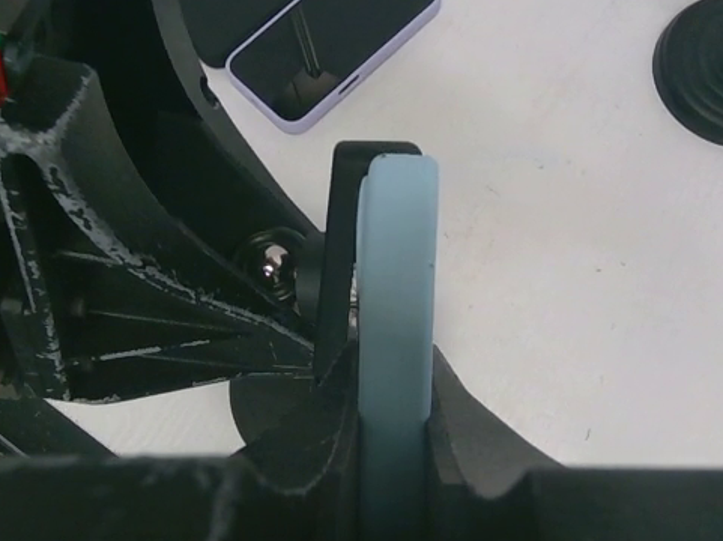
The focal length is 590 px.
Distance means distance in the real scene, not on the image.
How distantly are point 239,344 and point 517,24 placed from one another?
1.111 feet

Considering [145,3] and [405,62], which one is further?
[405,62]

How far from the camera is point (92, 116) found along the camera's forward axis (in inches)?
4.37

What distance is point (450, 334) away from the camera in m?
0.36

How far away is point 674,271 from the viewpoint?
1.175 ft

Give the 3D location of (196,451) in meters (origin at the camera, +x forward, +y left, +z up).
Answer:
(0.355, 0.099, -0.109)

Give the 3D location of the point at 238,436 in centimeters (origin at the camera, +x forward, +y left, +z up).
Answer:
(35.5, 7.4, -10.0)

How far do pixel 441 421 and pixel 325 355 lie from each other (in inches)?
2.54

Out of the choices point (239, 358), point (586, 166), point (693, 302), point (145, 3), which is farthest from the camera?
point (586, 166)

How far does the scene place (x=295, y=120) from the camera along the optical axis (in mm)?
392

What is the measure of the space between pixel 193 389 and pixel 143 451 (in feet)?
0.15

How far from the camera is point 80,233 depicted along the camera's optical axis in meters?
0.13

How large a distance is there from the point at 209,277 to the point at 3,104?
0.202 ft

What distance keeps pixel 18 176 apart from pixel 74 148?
13 millimetres

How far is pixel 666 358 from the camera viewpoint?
345mm

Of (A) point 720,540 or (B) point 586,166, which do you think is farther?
(B) point 586,166

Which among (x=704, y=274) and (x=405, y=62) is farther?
(x=405, y=62)

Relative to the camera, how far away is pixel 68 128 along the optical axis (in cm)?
10.5

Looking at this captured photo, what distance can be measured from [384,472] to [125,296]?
9.2 cm

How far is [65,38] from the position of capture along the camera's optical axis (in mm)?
131

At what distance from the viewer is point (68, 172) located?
0.11m

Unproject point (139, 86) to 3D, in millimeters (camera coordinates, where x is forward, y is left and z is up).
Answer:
(161, 59, 49)

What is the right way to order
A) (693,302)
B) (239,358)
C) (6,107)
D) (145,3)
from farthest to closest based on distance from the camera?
(693,302), (239,358), (145,3), (6,107)
